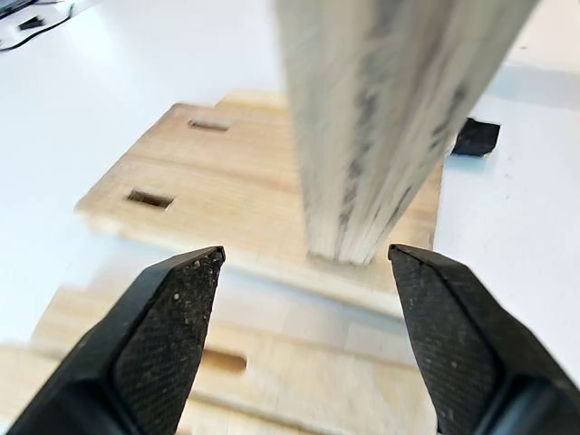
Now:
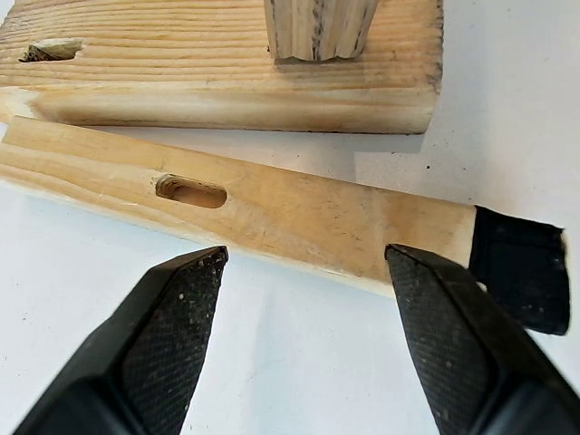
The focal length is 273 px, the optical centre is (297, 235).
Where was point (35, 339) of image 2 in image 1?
out of view
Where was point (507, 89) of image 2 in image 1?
hidden
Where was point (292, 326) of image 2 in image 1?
out of view
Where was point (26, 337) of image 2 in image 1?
out of view
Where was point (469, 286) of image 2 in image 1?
on the gripper
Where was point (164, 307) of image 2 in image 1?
on the gripper
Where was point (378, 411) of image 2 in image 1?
out of view
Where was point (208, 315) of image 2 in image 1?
on the gripper
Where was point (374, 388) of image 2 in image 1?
out of view
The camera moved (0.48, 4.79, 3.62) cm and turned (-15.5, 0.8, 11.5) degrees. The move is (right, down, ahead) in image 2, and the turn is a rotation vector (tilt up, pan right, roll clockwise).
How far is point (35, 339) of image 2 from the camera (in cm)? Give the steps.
Same point in image 1: out of view, so can't triangulate
Estimated depth ≈ 13.6 cm
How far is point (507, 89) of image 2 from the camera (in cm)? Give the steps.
Same point in image 1: hidden, so can't triangulate
Estimated depth ≈ 13.8 cm
